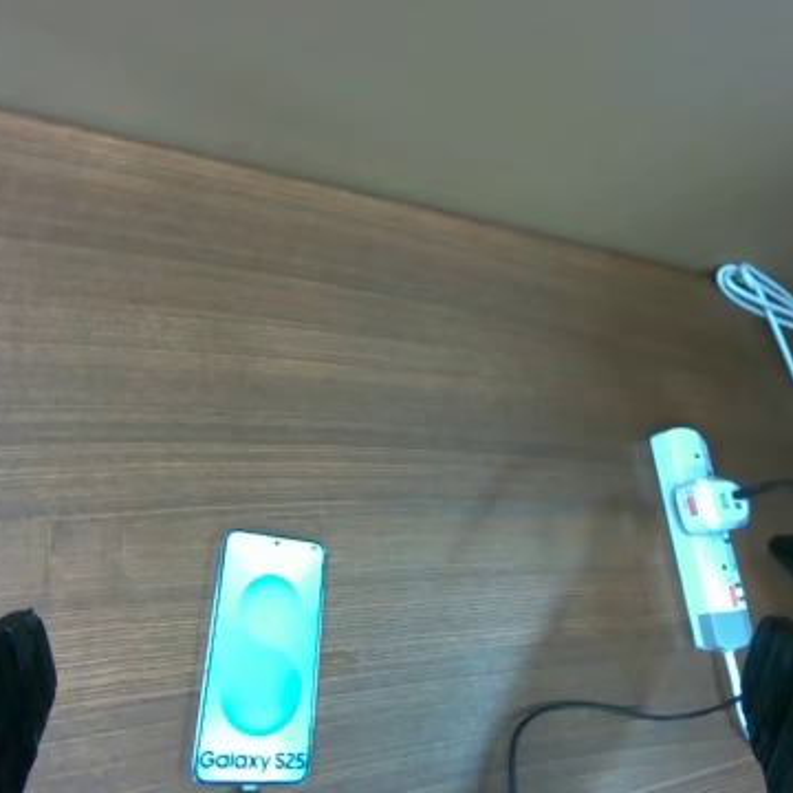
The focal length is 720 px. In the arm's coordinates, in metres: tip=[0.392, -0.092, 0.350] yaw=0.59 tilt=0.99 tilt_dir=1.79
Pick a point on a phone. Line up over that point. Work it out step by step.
Phone: pixel (254, 747)
Where the gripper would land: (75, 706)
Gap right in the image ≈ 0.100 m
Gap up in the image ≈ -0.019 m
Image right, in the arm's axes = (cos(yaw), sin(yaw)) = (cos(0.59), sin(0.59)) = (0.831, 0.556)
Image up, in the arm's axes = (-sin(yaw), cos(yaw)) = (-0.556, 0.831)
Move = gap right * image right + gap up * image up = 0.100 * (0.831, 0.556) + (-0.019) * (-0.556, 0.831) = (0.094, 0.040) m
New position = tip + move = (0.392, -0.092) + (0.094, 0.040) = (0.486, -0.052) m
Distance to move = sqrt(0.094^2 + 0.040^2) = 0.102 m
Lined up before the move (within 0.02 m)? 0.102 >= 0.02, so no
